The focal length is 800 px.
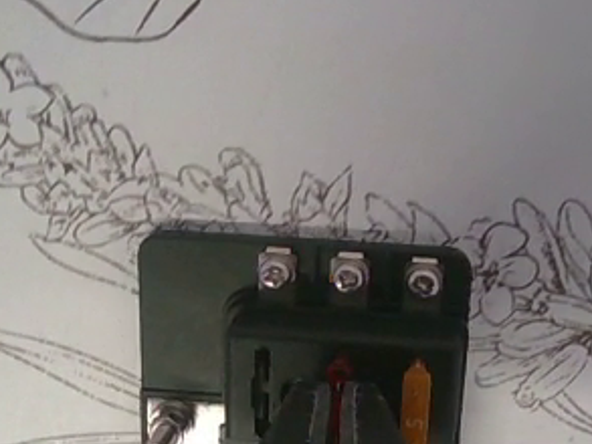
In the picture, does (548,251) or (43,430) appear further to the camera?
(43,430)

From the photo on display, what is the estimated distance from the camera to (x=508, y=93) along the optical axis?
0.159 metres

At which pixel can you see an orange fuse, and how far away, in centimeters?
[417,400], 15.1 centimeters

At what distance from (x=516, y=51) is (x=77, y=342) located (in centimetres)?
11.3

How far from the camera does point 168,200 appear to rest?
17.2 cm

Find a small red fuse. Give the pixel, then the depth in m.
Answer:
(336, 404), 0.131 m

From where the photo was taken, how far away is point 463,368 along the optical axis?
0.155 meters

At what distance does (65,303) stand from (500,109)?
103 millimetres

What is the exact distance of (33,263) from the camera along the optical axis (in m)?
0.179

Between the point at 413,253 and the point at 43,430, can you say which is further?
the point at 43,430

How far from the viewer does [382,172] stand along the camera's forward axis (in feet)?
0.541

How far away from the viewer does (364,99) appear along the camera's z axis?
163mm

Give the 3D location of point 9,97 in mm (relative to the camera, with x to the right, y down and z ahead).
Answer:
(-60, -26, 174)

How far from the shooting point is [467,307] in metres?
0.163

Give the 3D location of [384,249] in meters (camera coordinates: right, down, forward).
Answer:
(0.018, 0.006, 0.164)

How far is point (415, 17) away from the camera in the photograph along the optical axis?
159 mm

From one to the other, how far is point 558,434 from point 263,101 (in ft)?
0.315

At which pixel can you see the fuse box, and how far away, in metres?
(186, 325), 0.171 metres

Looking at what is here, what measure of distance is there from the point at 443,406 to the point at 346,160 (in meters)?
0.054

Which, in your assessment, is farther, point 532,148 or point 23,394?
point 23,394
